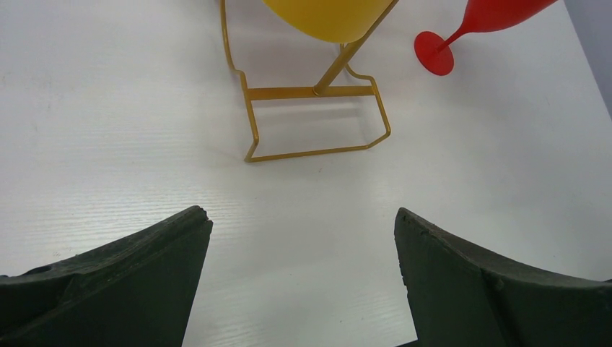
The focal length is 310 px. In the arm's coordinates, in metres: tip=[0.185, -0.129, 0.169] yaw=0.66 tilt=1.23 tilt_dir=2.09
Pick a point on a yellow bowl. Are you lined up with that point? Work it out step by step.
Yellow bowl: at (336, 21)
Spot straight below the gripper: (244, 245)
Error right in the picture ~ 0.007 m
Error up in the picture ~ 0.087 m
Picture right, in the arm's axes = (cos(yaw), sin(yaw)) = (cos(0.66), sin(0.66)) = (0.790, 0.613)
Picture up, in the arm's axes = (-sin(yaw), cos(yaw)) = (-0.613, 0.790)
Move = error right * picture right + error up * picture up = 0.007 * (0.790, 0.613) + 0.087 * (-0.613, 0.790) = (-0.048, 0.073) m
Target = tip + move = (0.185, -0.129) + (-0.048, 0.073) = (0.137, -0.056) m
Distance to move = sqrt((-0.048)**2 + 0.073**2) = 0.087 m
Lined up (within 0.02 m)? 0.087 >= 0.02, so no
